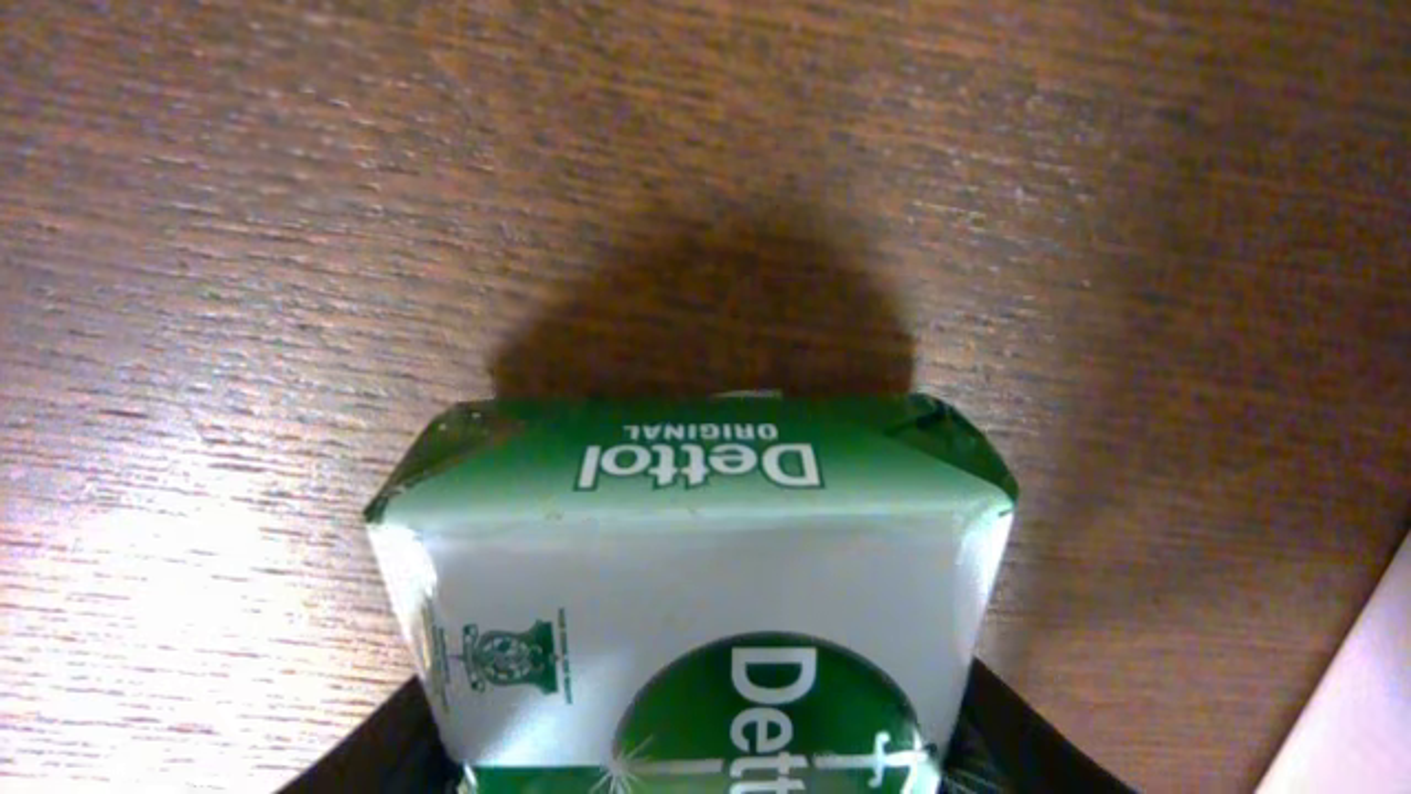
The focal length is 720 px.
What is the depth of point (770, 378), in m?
0.081
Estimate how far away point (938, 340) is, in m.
0.080
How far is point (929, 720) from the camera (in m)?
0.064
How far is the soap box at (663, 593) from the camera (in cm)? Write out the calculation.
Real size ≈ 5.1 cm
Opposite edges: (389, 593), (991, 593)
Apparent size = 991 − 389 = 602 px
Depth = focal length × real size / apparent size = 720 × 5.1 / 602 = 6.1 cm
